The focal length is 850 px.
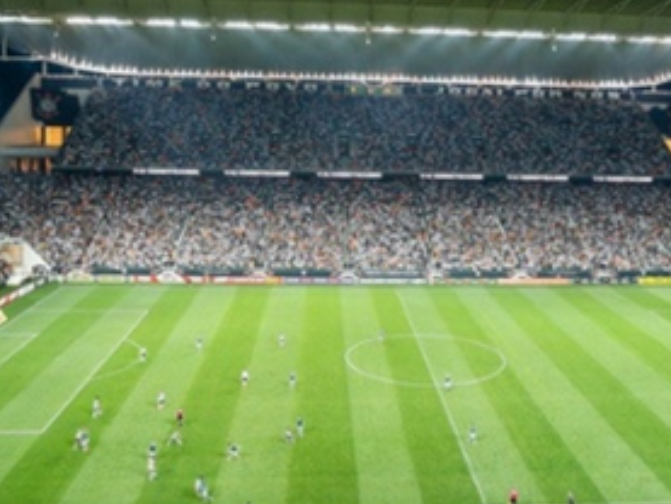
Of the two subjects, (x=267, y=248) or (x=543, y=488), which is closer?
(x=543, y=488)

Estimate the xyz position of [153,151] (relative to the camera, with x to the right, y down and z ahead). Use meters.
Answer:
(-12.96, -7.28, 62.03)

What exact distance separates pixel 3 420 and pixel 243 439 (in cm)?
783

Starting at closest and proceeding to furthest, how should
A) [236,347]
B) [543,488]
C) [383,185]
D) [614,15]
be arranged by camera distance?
1. [543,488]
2. [236,347]
3. [614,15]
4. [383,185]

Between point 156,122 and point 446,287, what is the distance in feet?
90.2

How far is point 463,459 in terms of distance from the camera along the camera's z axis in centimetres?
2369

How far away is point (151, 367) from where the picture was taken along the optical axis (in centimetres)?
3275

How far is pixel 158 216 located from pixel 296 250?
32.6ft

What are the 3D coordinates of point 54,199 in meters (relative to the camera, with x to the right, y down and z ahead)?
(-18.47, -3.51, 57.64)

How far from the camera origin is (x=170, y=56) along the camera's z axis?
199 ft

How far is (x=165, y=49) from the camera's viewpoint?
192ft

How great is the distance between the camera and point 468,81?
65.3 m

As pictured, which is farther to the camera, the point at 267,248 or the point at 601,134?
the point at 601,134

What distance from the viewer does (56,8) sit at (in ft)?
142

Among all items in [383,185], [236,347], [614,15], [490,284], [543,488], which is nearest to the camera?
[543,488]

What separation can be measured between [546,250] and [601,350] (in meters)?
19.1

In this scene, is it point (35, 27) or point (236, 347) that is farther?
point (35, 27)

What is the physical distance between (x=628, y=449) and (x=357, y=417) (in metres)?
8.26

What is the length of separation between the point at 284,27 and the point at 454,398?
25.6 meters

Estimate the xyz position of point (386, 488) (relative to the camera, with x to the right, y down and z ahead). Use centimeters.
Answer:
(133, 598, 2183)

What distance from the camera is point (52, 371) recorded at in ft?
106

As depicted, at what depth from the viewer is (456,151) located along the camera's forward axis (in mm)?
62930

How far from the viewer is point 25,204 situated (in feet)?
186
